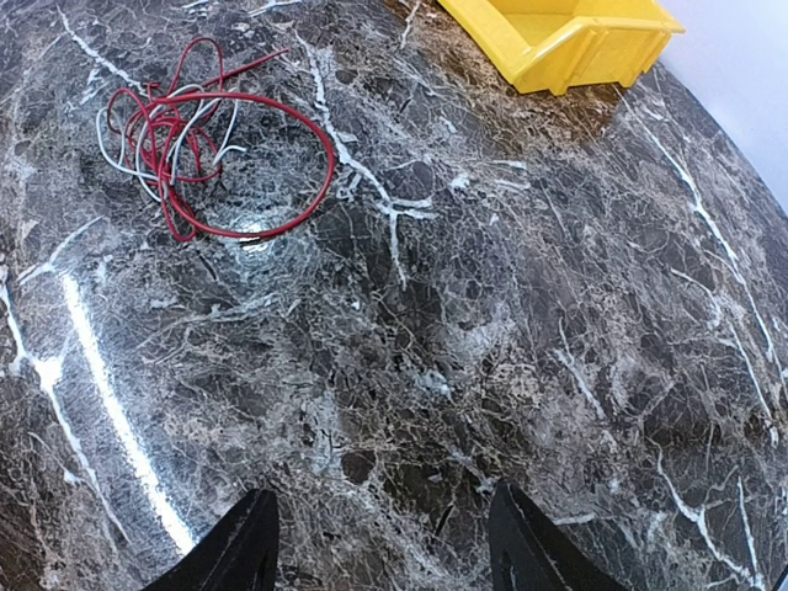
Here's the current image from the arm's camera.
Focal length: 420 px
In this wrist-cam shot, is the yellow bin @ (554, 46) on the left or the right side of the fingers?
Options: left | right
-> right
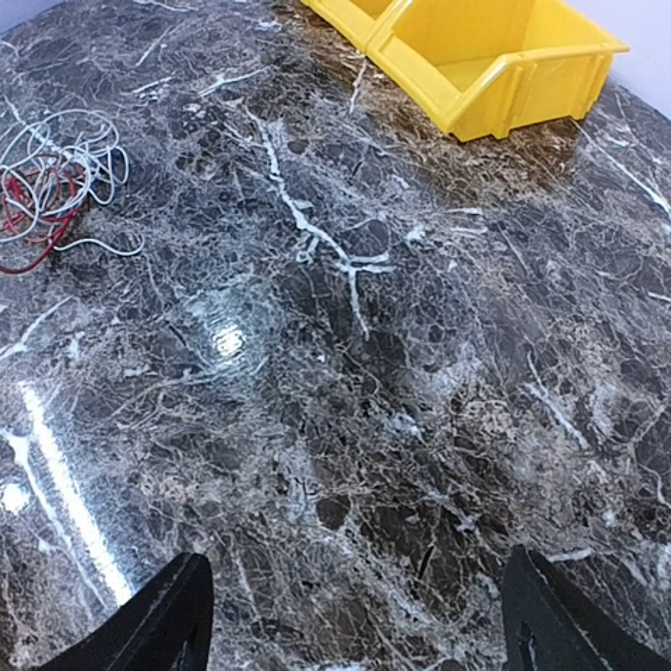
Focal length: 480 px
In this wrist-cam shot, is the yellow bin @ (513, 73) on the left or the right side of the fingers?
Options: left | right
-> right
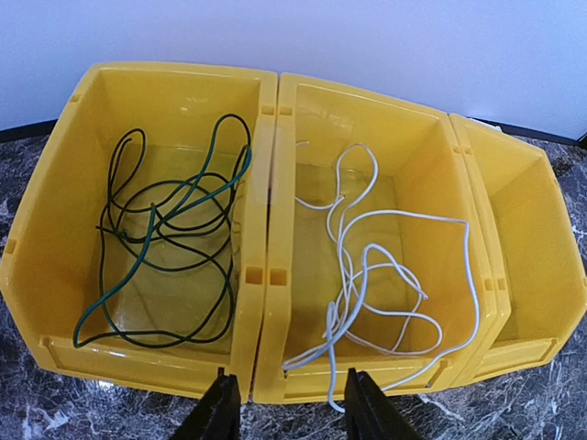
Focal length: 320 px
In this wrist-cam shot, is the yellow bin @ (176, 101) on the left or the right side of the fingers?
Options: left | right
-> left
